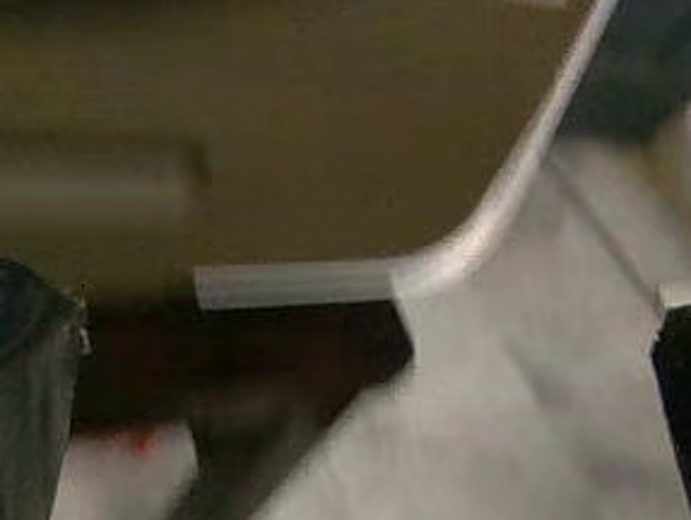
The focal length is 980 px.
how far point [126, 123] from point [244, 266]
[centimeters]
~8.6 cm
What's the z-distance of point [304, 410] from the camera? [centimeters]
~49.8 cm
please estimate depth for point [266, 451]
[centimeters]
~56.9 cm
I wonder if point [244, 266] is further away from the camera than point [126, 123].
yes
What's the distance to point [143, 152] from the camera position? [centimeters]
~26.7 cm
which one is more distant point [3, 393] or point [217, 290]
point [217, 290]
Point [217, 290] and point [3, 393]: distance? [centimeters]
~25.8 cm
